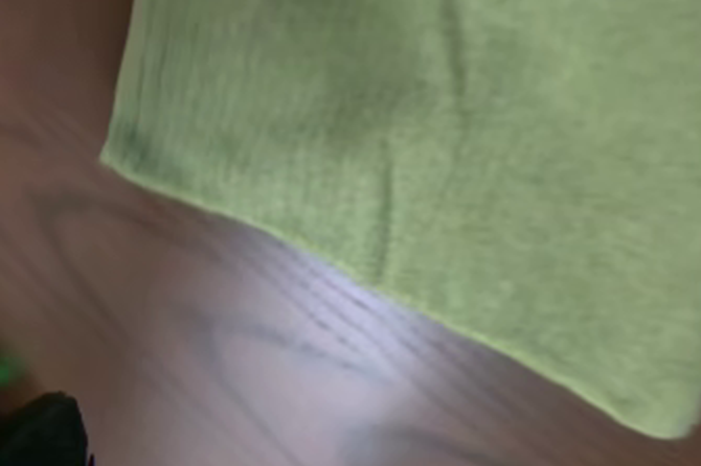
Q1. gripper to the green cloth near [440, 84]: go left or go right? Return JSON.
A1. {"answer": "right"}

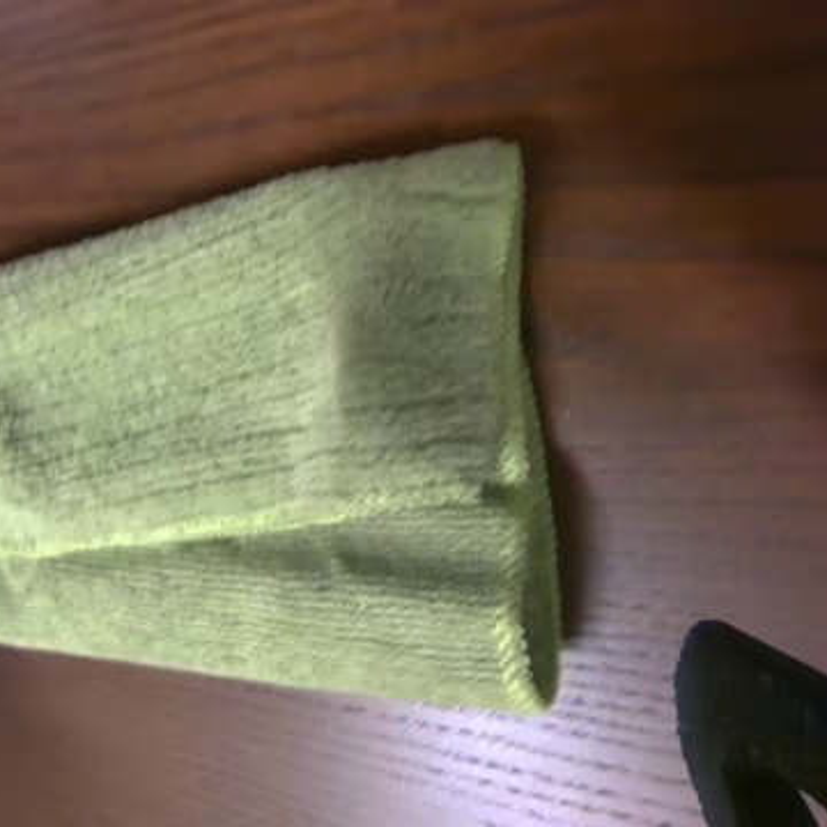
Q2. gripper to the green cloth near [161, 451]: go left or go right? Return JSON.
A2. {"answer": "left"}

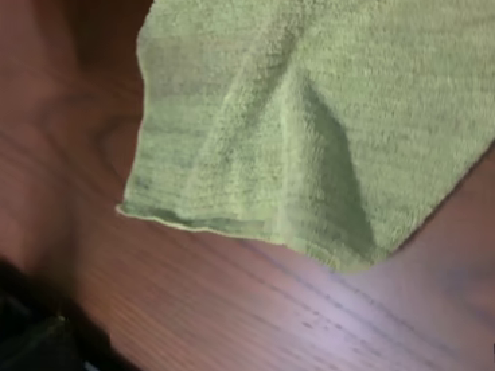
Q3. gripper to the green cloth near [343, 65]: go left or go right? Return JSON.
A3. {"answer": "right"}

